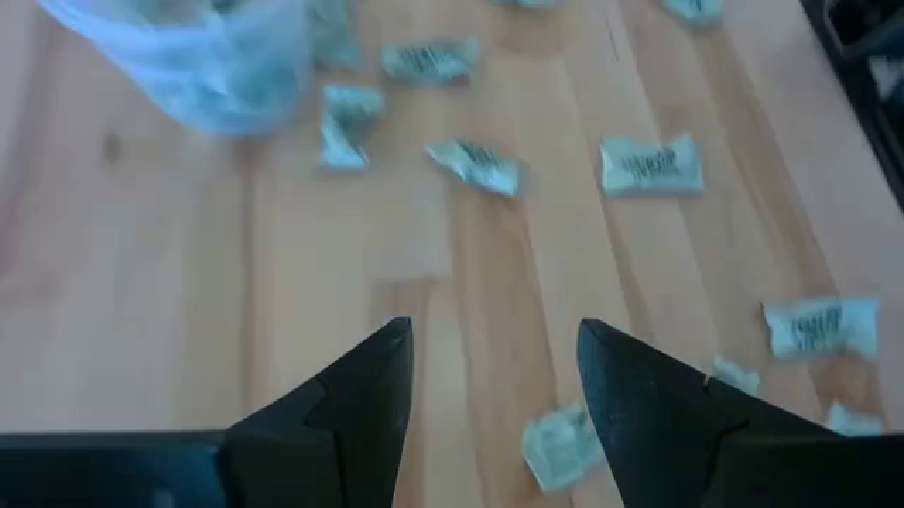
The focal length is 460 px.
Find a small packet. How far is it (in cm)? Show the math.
Location: (644, 168)
Endpoints: (603, 167), (700, 163)
Apparent size = sqrt((700 - 603)**2 + (167 - 163)**2) = 97 px
Real size ~ 5.8 cm
Depth = focal length * real size / apparent size = 460 * 5.8 / 97 = 27.5 cm
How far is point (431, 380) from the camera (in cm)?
21.2
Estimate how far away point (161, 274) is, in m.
0.216
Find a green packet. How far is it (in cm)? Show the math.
Location: (824, 325)
Endpoints: (821, 298), (821, 353)
Apparent size = 353 - 298 = 55 px
Real size ~ 2.9 cm
Depth = focal length * real size / apparent size = 460 * 2.9 / 55 = 24.3 cm
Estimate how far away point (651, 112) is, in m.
0.277
